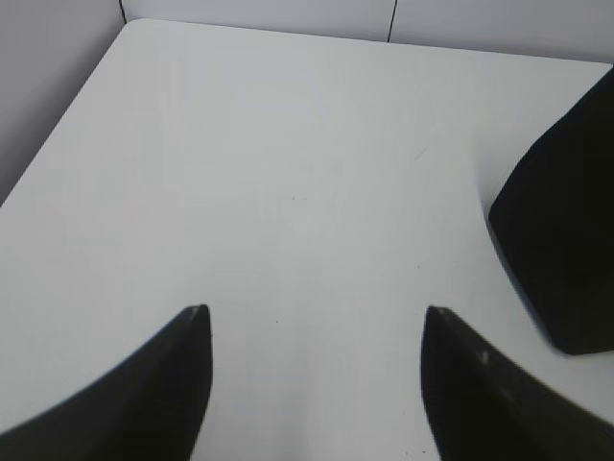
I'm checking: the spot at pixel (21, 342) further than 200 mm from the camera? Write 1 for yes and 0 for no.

1

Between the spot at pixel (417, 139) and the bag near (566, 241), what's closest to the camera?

Of the spot at pixel (417, 139) and the bag near (566, 241), the shallower in depth is the bag near (566, 241).

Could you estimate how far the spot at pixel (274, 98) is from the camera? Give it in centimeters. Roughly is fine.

Looking through the camera, the spot at pixel (274, 98) is about 59 cm away.

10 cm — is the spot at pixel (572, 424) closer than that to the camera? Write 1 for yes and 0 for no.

1

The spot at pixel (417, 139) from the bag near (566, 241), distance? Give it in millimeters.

The spot at pixel (417, 139) and the bag near (566, 241) are 232 mm apart.

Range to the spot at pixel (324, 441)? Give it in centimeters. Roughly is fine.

The distance between the lens and the spot at pixel (324, 441) is 31 cm.

